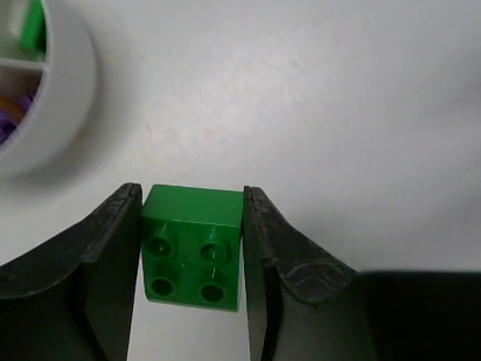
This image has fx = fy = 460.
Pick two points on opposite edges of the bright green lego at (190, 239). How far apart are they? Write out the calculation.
Physical span ≈ 3.9 cm
Opposite edges: (187, 306), (193, 189)
Span in pixels = √((193 − 187)² + (306 − 189)²) = 117 px
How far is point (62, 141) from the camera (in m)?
0.311
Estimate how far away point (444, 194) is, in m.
0.311
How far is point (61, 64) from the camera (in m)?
0.268
